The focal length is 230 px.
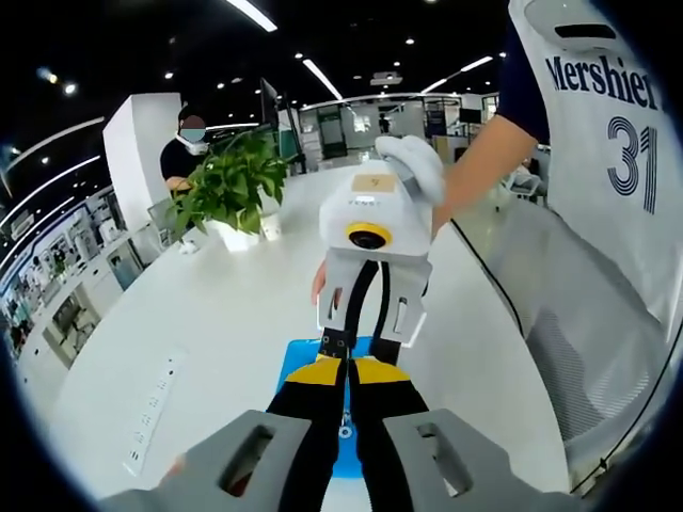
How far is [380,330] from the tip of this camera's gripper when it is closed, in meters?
0.047

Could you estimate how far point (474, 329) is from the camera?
0.287m

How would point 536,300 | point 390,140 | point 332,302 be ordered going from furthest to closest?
point 536,300 → point 332,302 → point 390,140

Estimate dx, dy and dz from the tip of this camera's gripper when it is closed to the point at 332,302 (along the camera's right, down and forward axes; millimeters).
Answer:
(-13, -23, 60)

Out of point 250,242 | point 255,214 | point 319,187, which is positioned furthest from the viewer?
point 319,187

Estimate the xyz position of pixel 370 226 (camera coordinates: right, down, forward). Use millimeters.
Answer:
(15, -17, 124)

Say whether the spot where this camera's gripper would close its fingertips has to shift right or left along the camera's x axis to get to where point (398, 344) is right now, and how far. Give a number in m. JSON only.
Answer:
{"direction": "right", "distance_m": 0.035}

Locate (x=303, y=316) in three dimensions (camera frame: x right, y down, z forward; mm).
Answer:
(-72, 103, 380)

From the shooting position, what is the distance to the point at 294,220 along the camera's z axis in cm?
79.9

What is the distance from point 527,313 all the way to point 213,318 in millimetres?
591

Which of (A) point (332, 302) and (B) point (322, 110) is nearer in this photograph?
(A) point (332, 302)

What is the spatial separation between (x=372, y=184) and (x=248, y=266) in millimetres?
526

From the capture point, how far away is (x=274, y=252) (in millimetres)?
607

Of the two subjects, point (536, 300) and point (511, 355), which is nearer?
point (511, 355)

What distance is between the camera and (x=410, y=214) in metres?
0.122

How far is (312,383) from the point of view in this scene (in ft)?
0.272

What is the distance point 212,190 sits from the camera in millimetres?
487

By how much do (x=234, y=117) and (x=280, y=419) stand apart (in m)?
5.757

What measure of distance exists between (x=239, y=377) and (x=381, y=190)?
0.325m

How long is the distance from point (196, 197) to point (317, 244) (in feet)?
1.183

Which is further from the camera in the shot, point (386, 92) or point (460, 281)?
point (386, 92)

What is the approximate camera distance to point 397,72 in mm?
3699

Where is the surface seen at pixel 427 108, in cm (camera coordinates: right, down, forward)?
(213.1, -383.8, 457.1)

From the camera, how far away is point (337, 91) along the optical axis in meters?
4.510

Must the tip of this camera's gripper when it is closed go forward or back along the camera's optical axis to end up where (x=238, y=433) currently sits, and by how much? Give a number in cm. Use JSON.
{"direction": "back", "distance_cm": 7.3}

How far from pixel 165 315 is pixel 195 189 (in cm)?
34.2

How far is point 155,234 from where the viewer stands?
1.992 meters
